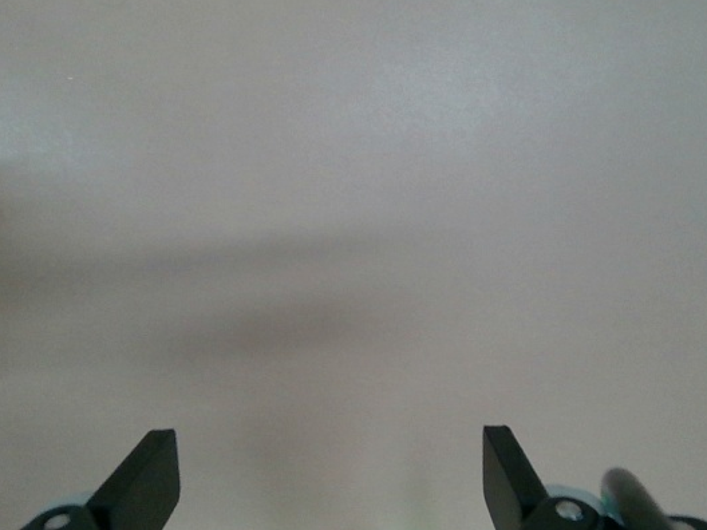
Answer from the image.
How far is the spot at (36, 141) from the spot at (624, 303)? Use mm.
approx 721 millimetres
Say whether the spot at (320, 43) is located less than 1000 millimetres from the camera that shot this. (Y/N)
Y
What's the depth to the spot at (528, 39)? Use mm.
About 558 millimetres from the camera.
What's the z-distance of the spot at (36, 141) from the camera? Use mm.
605 millimetres.
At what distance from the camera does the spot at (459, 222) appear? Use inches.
23.7 inches.
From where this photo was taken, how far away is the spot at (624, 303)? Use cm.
61.2 centimetres.
